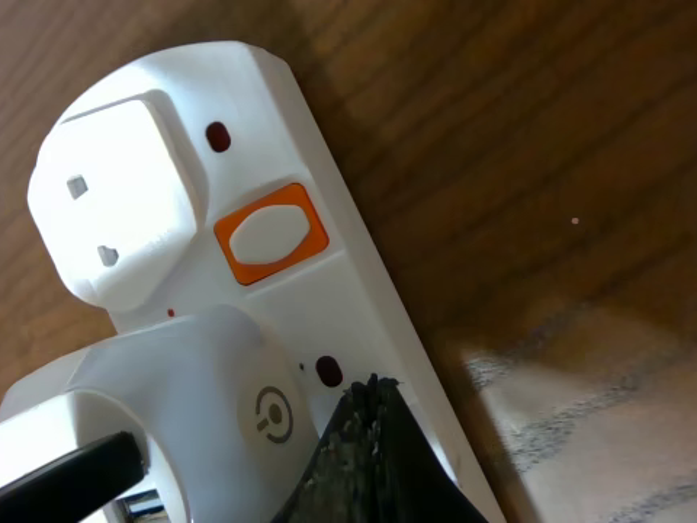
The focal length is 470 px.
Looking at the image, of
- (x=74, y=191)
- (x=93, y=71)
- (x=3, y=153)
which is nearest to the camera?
(x=74, y=191)

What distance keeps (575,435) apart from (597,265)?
39 mm

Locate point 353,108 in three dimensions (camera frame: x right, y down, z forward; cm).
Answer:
(0.1, -3.7, 11.3)

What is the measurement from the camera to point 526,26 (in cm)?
9.7

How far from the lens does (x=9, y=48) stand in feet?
0.51

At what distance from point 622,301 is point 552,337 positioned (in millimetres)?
16

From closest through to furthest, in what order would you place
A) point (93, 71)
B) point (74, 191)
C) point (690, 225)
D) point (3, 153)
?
point (690, 225) → point (74, 191) → point (93, 71) → point (3, 153)

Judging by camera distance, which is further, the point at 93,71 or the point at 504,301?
the point at 93,71

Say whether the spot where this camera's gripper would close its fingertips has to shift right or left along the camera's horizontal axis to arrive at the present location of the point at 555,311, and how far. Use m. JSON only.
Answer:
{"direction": "right", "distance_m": 0.045}

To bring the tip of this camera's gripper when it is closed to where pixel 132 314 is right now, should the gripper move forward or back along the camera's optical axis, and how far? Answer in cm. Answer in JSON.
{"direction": "forward", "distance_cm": 2.0}

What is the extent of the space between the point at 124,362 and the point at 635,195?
0.332 ft

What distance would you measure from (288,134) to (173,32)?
59 mm

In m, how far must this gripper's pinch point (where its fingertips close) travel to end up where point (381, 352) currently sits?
0.02

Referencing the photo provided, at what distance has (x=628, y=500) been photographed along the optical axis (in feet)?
0.34

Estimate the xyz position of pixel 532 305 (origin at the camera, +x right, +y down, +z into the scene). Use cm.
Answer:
(4.1, 1.0, 10.5)

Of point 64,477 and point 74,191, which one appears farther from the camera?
point 74,191

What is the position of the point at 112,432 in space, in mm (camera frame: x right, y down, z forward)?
(-38, 27, 76)

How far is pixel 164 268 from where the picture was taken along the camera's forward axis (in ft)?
0.35

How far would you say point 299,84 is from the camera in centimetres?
11.7

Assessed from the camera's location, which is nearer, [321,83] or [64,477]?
[64,477]

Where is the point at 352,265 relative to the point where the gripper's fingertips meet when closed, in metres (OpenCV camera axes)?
(0.001, -0.034, 0.005)

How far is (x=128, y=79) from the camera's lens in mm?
105

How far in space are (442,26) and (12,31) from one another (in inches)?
5.65

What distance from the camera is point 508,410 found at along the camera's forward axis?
0.11 meters

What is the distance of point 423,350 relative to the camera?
0.11 meters

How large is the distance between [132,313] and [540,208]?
0.321ft

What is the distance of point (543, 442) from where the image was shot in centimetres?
10.9
